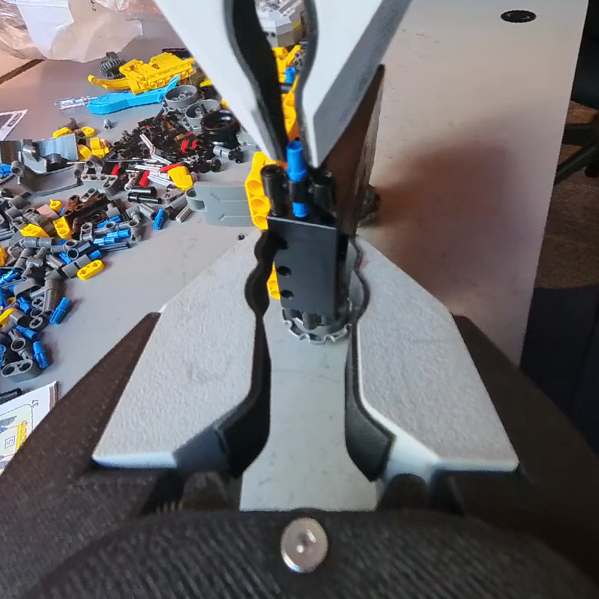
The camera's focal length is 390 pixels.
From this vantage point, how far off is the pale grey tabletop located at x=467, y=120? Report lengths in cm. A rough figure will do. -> 30 cm
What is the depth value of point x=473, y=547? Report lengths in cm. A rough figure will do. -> 5 cm
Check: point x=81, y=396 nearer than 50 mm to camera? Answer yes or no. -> no
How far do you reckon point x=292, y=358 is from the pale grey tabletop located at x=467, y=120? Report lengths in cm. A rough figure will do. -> 24 cm
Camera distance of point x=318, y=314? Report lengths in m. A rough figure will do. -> 0.17 m
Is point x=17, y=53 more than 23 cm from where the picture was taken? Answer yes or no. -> yes
